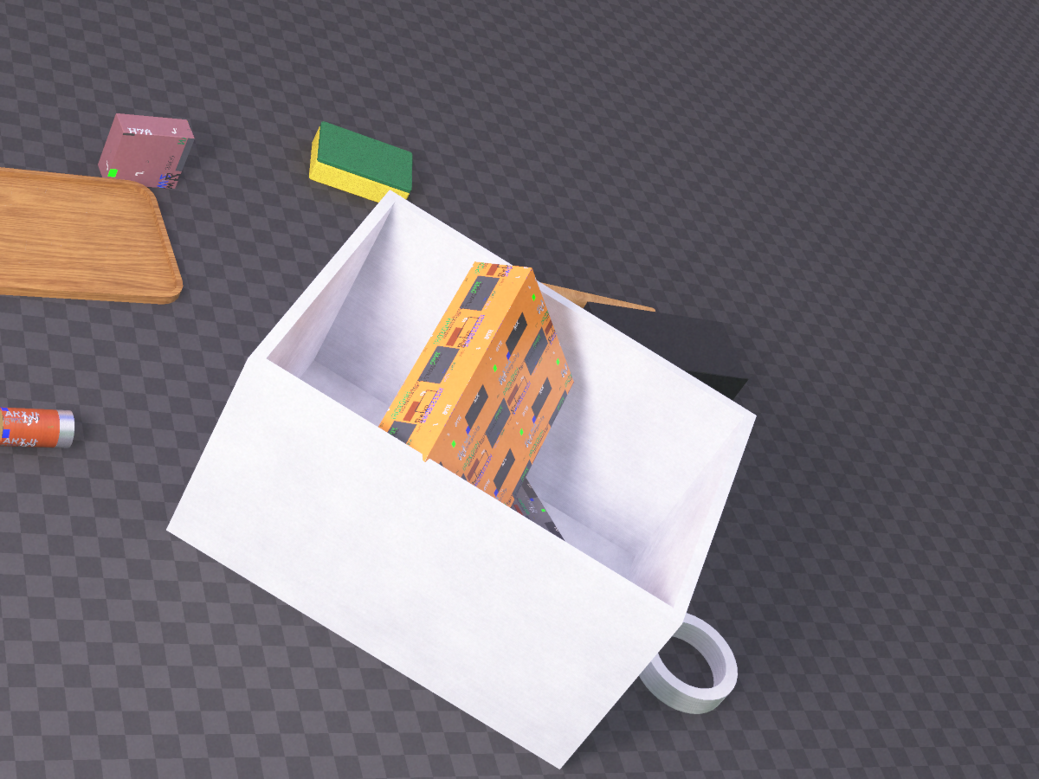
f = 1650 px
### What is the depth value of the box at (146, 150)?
1.69 m

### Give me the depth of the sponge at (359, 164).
1.87 m

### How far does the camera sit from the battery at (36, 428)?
1.41 m

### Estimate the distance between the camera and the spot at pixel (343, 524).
1.36 m

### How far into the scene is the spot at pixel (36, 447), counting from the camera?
1.42 m

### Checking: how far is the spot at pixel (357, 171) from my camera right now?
1.86 m

